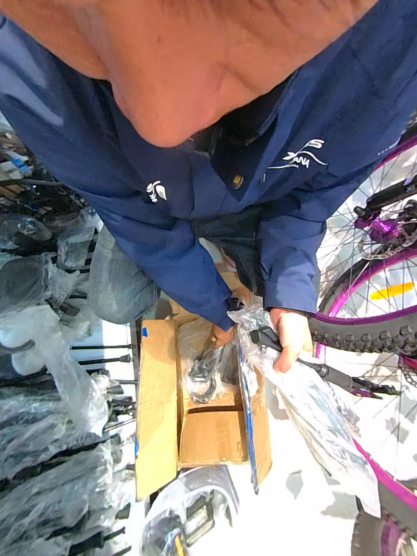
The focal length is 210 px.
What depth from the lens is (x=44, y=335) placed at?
48.3cm

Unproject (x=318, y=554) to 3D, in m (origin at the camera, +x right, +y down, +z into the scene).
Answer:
(0.313, 0.789, 0.613)

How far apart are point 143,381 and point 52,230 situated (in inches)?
20.17

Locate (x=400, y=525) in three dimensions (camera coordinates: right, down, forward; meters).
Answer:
(0.352, 0.453, 0.393)

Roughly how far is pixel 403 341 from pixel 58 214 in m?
0.897

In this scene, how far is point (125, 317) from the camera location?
470 mm

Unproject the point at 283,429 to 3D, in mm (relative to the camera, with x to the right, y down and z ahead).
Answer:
(249, 505, 714)

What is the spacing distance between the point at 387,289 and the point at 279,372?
1.518ft

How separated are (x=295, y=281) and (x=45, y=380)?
63.4 centimetres

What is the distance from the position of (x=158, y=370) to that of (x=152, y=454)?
182 mm

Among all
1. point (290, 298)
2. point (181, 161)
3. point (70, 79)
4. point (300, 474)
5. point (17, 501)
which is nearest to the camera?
point (70, 79)

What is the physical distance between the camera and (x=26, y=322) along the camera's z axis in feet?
1.548

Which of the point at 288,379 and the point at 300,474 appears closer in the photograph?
the point at 288,379

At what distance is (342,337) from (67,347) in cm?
60.7

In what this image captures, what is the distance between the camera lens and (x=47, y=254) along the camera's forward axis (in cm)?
56.9

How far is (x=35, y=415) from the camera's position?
0.502 metres

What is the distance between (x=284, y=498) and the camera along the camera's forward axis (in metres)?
0.663

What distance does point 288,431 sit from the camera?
27.85 inches

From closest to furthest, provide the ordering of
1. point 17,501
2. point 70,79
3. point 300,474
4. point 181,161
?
1. point 70,79
2. point 181,161
3. point 17,501
4. point 300,474

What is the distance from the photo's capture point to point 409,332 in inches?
13.36

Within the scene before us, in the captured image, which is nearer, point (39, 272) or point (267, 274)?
point (267, 274)

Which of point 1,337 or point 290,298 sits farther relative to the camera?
point 1,337

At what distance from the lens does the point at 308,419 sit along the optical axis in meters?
0.338
